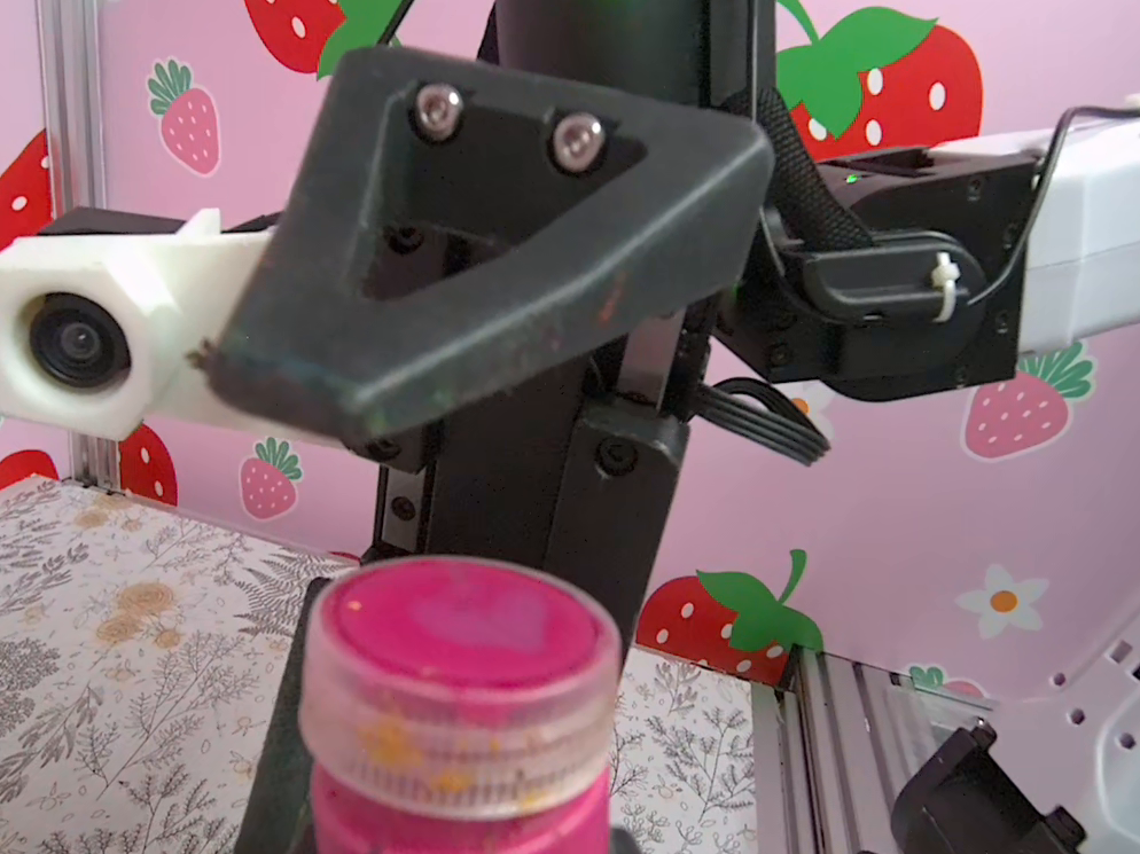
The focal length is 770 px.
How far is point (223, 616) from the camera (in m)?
0.591
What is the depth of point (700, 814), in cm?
47.5
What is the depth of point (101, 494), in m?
0.733
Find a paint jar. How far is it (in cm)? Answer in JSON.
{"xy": [466, 657], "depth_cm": 7.2}
